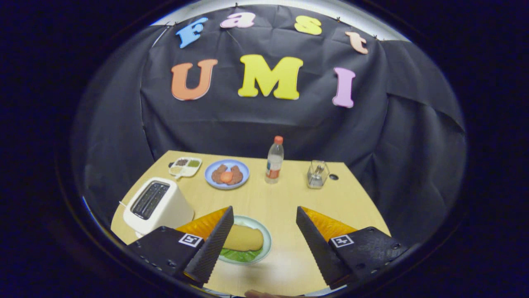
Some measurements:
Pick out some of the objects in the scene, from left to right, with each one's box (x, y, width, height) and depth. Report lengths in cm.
1. blue plate: [205, 159, 45, 31]; 62.5 cm
2. brown meat piece: [212, 164, 15, 20]; 55.1 cm
3. tomato slice: [220, 172, 13, 11]; 53.8 cm
4. brown meat piece: [227, 166, 16, 19]; 56.0 cm
5. yellow letter: [238, 55, 65, 45]; 63.1 cm
6. clear plastic bottle: [265, 136, 19, 48]; 50.1 cm
7. clear glass cup: [307, 160, 23, 29]; 50.1 cm

